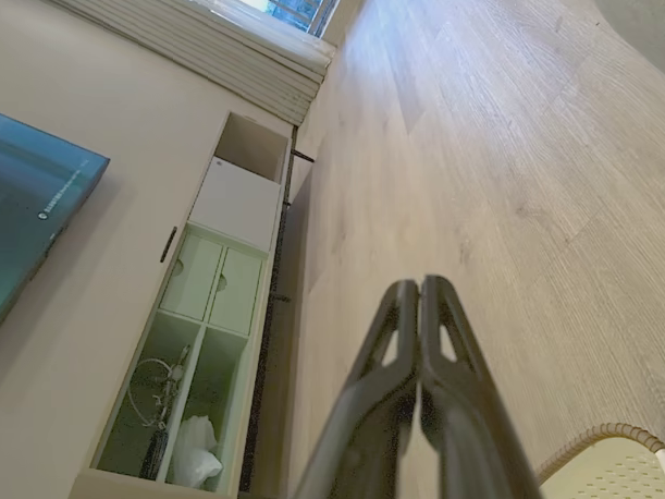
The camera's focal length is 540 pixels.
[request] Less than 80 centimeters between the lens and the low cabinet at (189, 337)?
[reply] no
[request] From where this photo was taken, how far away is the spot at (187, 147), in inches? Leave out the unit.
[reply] 120.1
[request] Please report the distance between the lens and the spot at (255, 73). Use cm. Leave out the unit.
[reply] 373.7
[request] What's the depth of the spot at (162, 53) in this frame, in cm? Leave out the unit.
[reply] 367.5
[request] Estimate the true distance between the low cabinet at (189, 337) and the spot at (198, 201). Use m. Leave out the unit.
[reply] 0.576
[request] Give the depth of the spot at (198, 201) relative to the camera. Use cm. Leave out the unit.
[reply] 210.5
